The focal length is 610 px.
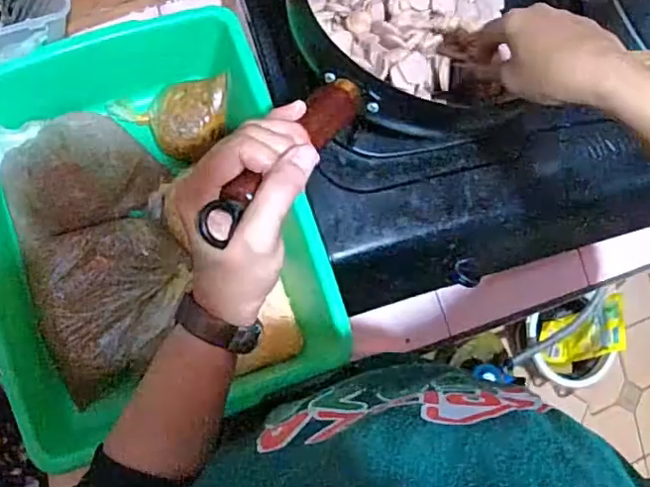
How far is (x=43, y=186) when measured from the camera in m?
0.544

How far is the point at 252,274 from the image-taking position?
1.119 feet

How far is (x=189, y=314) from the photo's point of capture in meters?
0.370

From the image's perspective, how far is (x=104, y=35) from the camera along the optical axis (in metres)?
0.568

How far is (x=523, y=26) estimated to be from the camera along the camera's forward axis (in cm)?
38.5

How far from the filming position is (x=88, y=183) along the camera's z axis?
0.569 meters

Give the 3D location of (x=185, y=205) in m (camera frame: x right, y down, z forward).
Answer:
(-0.079, -0.023, 0.339)

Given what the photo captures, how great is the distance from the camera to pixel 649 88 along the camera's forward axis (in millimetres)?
331

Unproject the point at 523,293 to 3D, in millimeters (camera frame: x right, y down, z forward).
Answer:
(234, 55, 692)

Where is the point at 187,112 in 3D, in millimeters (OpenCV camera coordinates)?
(-143, -140, 619)

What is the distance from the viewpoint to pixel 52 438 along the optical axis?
483mm

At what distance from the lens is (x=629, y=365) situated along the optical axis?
5.418ft
